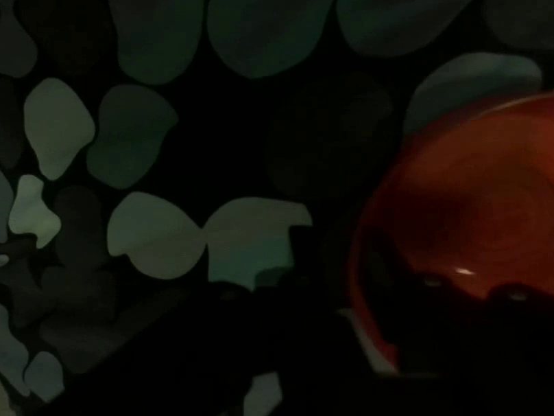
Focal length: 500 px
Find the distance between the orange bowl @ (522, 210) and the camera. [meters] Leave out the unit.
0.200

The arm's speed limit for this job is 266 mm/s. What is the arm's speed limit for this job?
The arm's speed limit is 266 mm/s.

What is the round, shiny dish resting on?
It is resting on a dark surface with a pattern of rounded grey and green shapes.

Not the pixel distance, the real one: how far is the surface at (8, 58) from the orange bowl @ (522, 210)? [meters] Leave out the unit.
0.265

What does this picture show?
A dimly lit view of a shiny red-orange bowl on a dark surface patterned with rounded grey and green shapes, with the dark shape of what looks like a gripper at the bottom.

